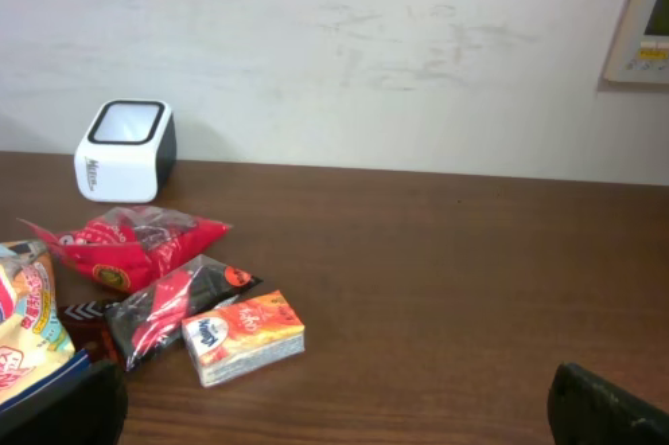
Operator: 0.14 m forward along the gripper axis — would that still leave it short of the red snack packet at (133,244)? (Y/N)
Robot: Y
Operator: How far left or right of the fingertips is the red snack packet at (133,244)?
Robot: left 0.164 m
